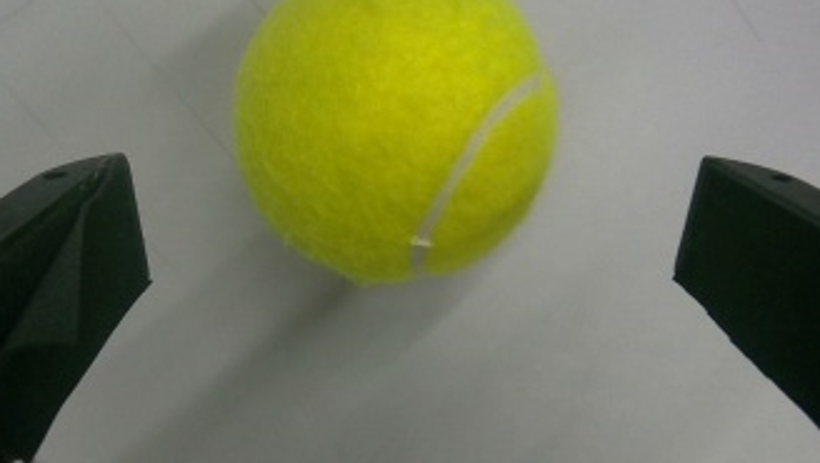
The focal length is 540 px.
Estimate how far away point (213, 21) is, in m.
0.14
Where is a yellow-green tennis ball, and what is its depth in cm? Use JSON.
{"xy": [396, 101], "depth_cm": 8.8}
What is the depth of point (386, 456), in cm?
15.1
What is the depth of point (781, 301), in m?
0.07
